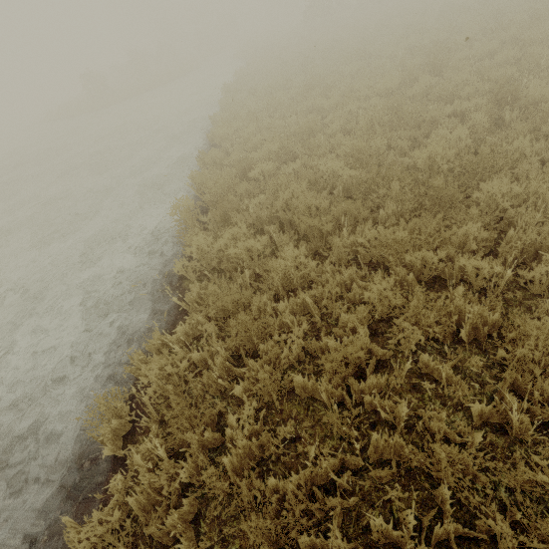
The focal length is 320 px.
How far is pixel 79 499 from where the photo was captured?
324 cm

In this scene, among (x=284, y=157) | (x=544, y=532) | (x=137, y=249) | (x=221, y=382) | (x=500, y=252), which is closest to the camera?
(x=544, y=532)

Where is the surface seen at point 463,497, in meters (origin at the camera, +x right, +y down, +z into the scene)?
(1.45, 1.71, 2.52)

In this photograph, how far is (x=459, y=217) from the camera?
4.33 m

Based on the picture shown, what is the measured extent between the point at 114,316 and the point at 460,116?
8.40 m

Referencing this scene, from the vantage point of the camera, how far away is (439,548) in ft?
7.68

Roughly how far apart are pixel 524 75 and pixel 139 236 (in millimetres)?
9851

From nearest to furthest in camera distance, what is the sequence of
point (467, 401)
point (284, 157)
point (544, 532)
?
point (544, 532), point (467, 401), point (284, 157)

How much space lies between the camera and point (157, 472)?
2841mm

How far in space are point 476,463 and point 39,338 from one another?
646 cm

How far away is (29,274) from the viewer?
7491 millimetres

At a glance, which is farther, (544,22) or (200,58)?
(200,58)

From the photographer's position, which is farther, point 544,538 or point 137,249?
point 137,249

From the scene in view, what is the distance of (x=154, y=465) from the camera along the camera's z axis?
3.24 m

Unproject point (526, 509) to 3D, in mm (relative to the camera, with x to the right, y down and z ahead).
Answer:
(1825, 1703, 2389)

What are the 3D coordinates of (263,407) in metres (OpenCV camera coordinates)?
(-0.12, 1.42, 3.45)

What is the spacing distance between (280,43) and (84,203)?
70.5ft

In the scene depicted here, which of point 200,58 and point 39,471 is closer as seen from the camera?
point 39,471

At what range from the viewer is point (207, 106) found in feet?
55.8

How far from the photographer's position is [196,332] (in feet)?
14.5

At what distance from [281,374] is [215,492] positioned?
3.98 ft

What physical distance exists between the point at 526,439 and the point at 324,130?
8329 millimetres

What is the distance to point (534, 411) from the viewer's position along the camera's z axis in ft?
8.81
